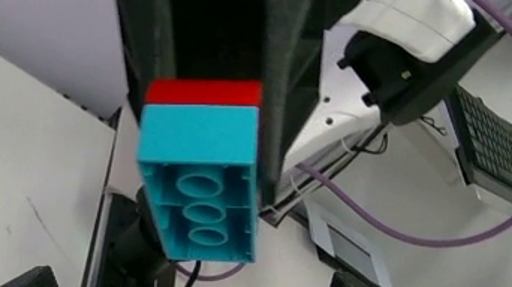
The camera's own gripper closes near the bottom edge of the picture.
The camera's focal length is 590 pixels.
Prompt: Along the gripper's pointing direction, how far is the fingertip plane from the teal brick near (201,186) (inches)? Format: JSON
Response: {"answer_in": 1.2}

